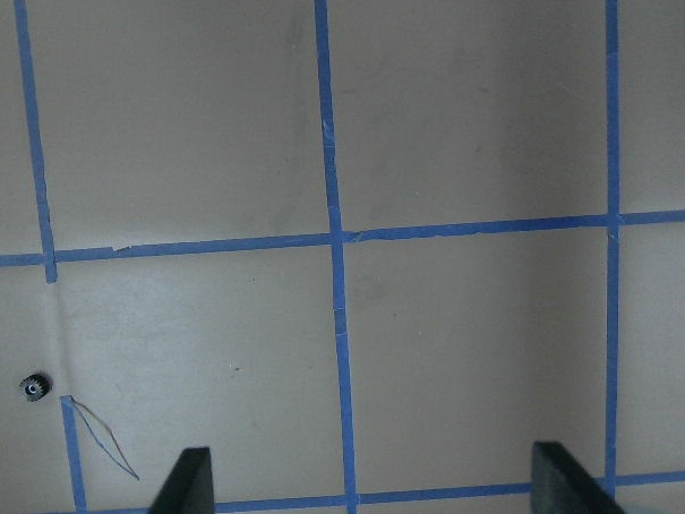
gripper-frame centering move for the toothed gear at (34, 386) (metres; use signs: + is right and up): [-0.268, -0.078]
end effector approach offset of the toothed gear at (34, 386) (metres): 0.287
